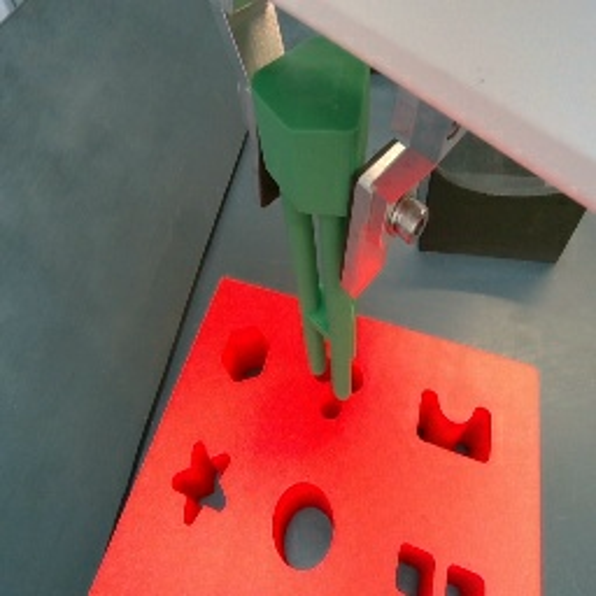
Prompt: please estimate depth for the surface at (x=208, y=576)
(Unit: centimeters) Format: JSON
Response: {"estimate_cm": 20.3}

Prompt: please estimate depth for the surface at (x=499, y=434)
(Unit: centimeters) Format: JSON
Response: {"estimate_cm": 21.7}

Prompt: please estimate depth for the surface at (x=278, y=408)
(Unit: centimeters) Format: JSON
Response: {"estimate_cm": 24.2}

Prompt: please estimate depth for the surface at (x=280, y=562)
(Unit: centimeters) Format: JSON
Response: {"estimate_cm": 20.2}

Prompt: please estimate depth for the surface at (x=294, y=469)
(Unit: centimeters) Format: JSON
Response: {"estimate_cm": 22.3}

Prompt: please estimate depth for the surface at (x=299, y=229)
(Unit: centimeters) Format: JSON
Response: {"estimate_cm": 15.2}

